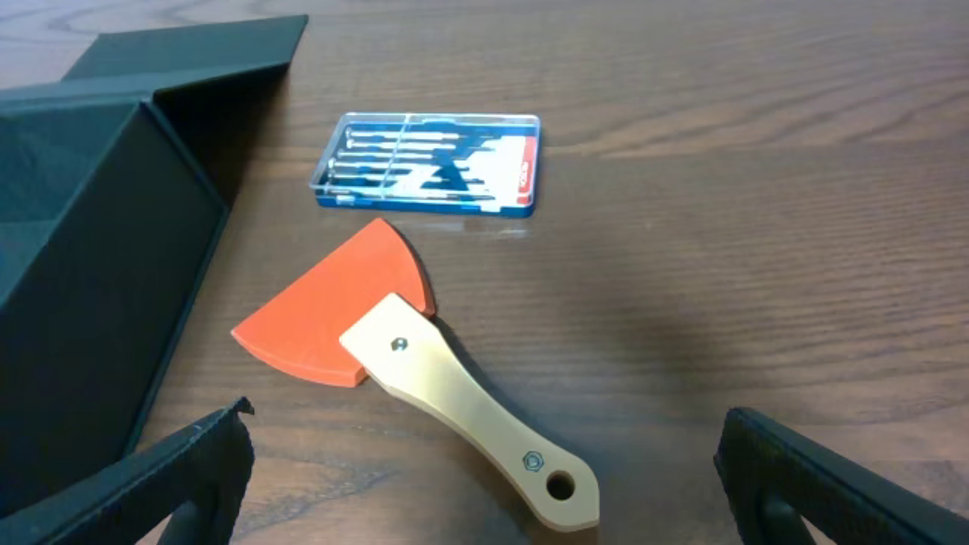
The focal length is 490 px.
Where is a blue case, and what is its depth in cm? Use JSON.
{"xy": [445, 164], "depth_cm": 29.4}
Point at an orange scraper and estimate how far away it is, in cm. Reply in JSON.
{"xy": [341, 330], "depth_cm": 23.2}
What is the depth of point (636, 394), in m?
0.212
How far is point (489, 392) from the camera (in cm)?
21.9
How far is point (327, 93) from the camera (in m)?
0.368
